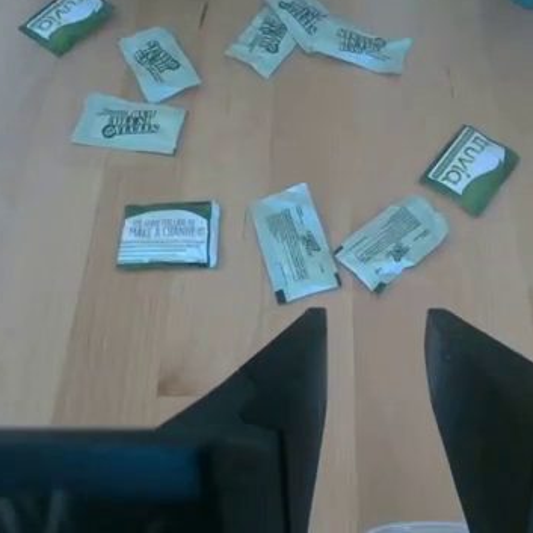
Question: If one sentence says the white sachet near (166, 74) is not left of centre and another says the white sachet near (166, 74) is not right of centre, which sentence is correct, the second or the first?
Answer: the second

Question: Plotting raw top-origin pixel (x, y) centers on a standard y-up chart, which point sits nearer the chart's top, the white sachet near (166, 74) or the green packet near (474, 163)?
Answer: the green packet

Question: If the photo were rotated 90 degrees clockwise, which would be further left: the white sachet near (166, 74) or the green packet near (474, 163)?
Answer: the green packet

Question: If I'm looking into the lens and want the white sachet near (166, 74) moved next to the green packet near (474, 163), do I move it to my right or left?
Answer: left

